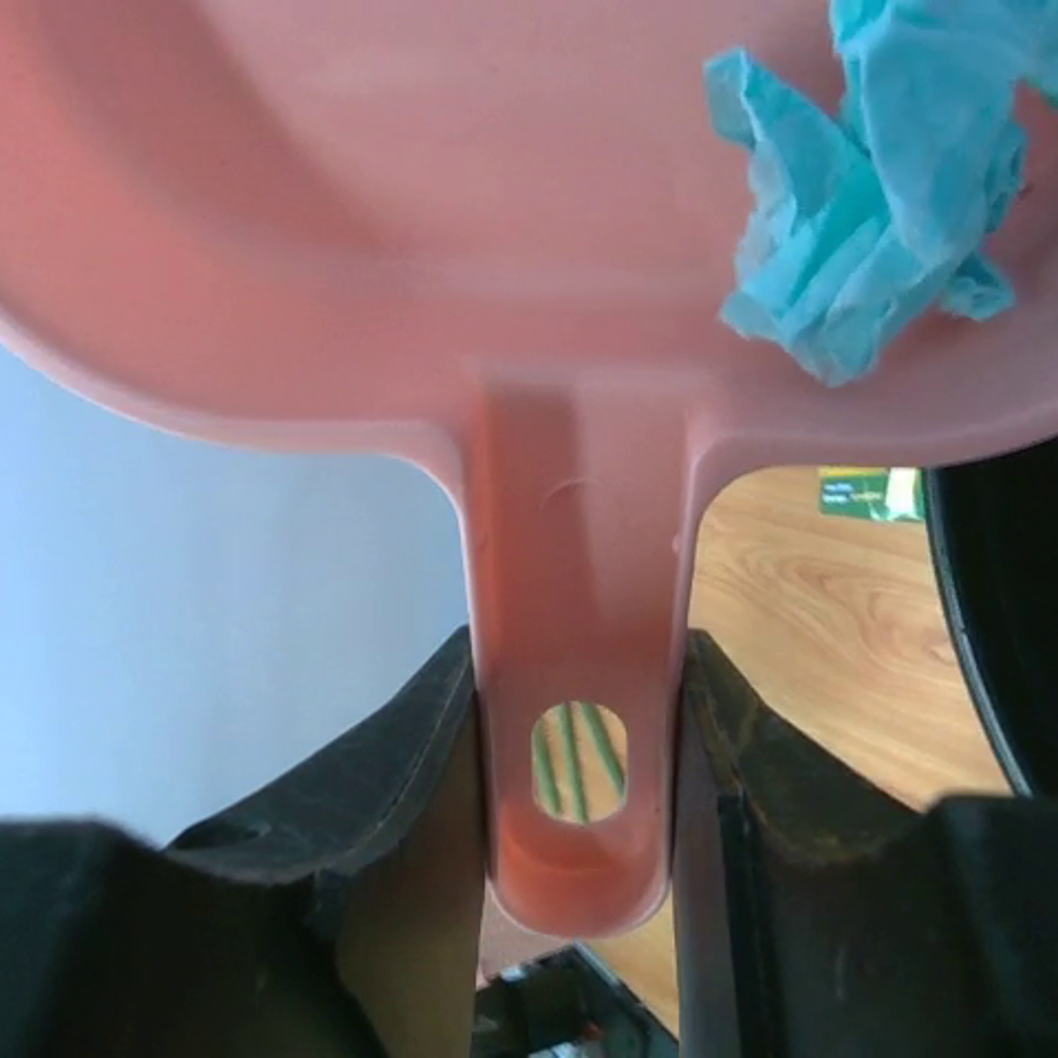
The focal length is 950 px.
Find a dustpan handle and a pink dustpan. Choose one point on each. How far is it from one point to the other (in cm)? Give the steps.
Dustpan handle: pixel (574, 494), depth: about 10.5 cm
Pink dustpan: pixel (333, 225), depth: about 11.7 cm
Offset in the image plane: about 4.5 cm
Depth offset = 11.7 - 10.5 = 1.2 cm
Total distance = sqrt(offset in the image plane^2 + depth offset^2) = sqrt(4.5^2 + 1.2^2) = 4.7 cm
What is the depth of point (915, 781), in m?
0.51
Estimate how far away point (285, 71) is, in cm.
11.1
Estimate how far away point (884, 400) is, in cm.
10.2
